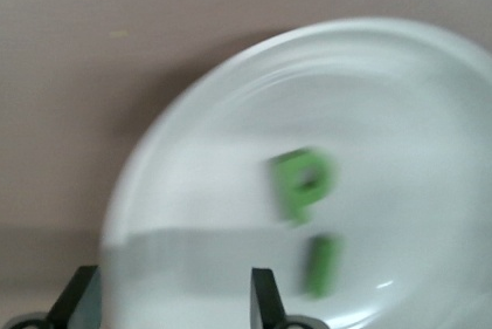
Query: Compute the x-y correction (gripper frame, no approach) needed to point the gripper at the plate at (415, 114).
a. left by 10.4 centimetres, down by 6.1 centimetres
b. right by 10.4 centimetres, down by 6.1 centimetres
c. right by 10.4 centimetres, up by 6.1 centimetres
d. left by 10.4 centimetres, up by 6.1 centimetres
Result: c.
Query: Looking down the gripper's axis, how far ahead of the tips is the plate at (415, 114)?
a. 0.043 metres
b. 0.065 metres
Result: a.
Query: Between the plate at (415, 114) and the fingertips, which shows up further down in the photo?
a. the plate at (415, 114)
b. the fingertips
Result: b.
